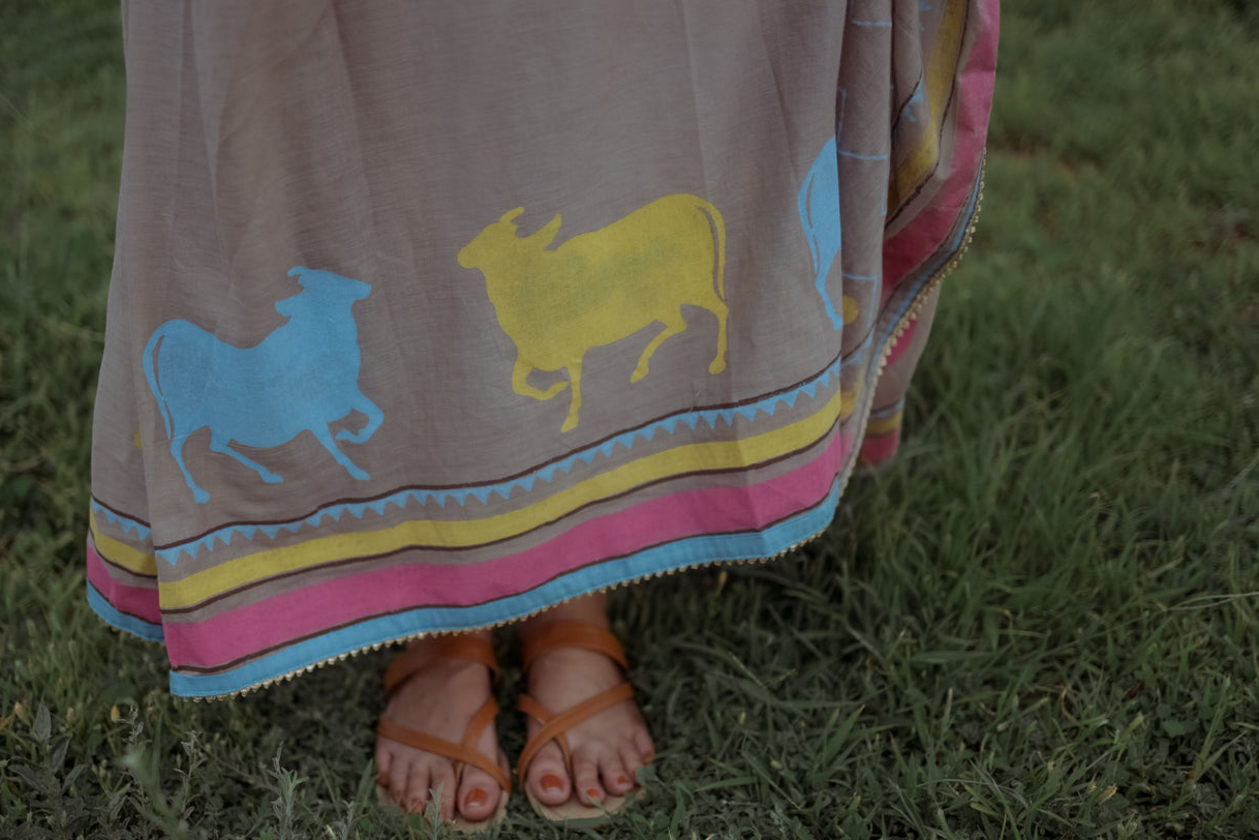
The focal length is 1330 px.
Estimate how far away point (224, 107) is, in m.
0.690
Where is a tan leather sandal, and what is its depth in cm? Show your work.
Location: (473, 727)
Edge pixels: (432, 637), (476, 832)
Apparent size = sqrt((476 - 432)^2 + (832 - 637)^2) = 200 px
Real size: about 14.5 cm
Depth = focal length * real size / apparent size = 1330 * 14.5 / 200 = 96.4 cm
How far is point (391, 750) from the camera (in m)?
0.940
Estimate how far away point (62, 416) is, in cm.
116.5
